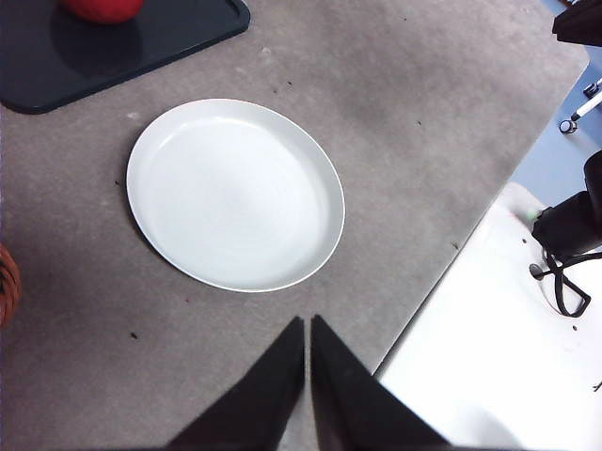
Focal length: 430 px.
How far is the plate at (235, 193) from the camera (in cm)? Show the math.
Actual size ≈ 18.7 cm
Opposite edges: (134, 145), (335, 245)
Size in pixels = √((335 - 134)² + (245 - 145)²) = 225 px
Depth = focal length × actual size / size in pixels = 430 × 18.7 / 225 = 35.7 cm
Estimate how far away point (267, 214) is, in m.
0.378
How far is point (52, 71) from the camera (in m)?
0.356
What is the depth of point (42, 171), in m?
0.323
